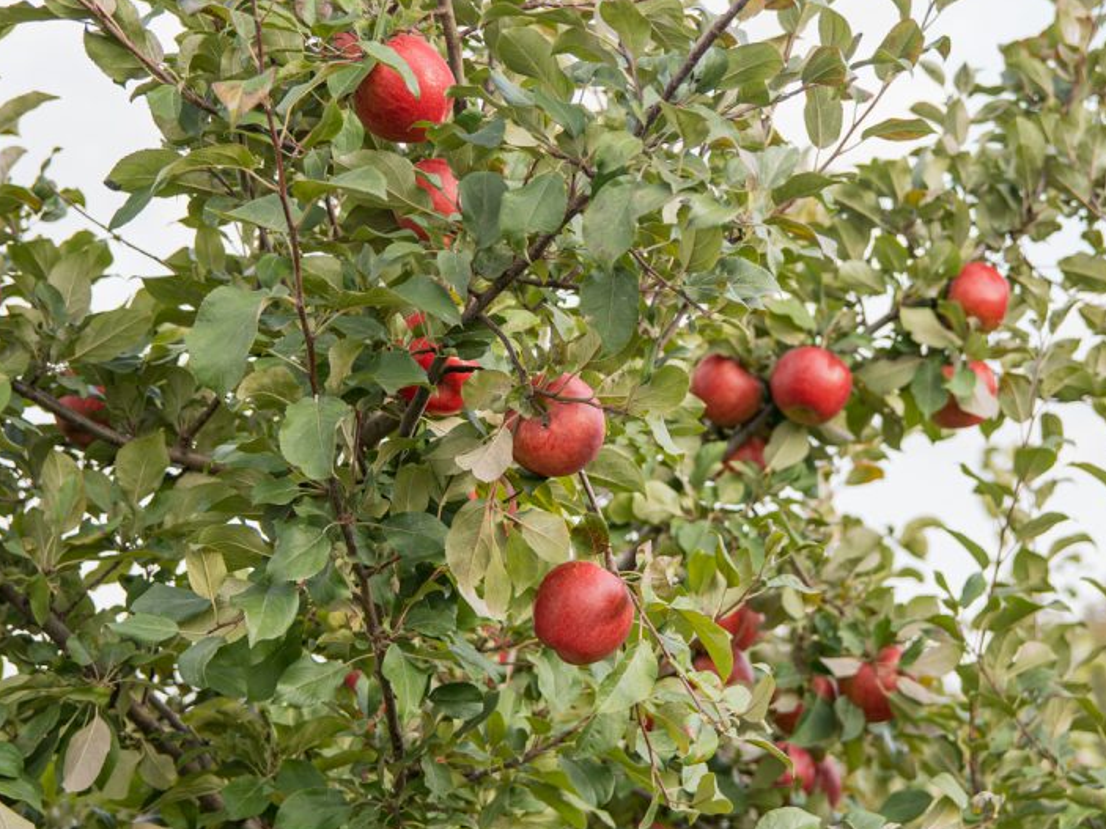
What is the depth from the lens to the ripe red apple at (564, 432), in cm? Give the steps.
Edges: (559, 374), (559, 477)
Actual span parallel to the image plane: about 10.8 cm
Apparent span = 477 - 374 = 103 px
Focal length: about 1640 px
Depth = focal length * actual span / apparent span = 1640 * 10.8 / 103 = 172.0 cm
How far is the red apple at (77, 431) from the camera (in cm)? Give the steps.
Edges: (82, 396), (82, 448)
Actual span parallel to the image plane: about 7.3 cm
Apparent span = 448 - 396 = 52 px
Depth = focal length * actual span / apparent span = 1640 * 7.3 / 52 = 230.2 cm
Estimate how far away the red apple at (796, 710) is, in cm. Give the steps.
Edges: (775, 726), (834, 679)
Actual span parallel to the image plane: about 12.7 cm
Apparent span = sqrt((834 - 775)^2 + (726 - 679)^2) = 75 px
Depth = focal length * actual span / apparent span = 1640 * 12.7 / 75 = 277.7 cm
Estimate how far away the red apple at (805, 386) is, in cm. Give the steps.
Edges: (768, 385), (853, 385)
Actual span parallel to the image plane: about 13.8 cm
Apparent span = 853 - 768 = 85 px
Depth = focal length * actual span / apparent span = 1640 * 13.8 / 85 = 266.3 cm
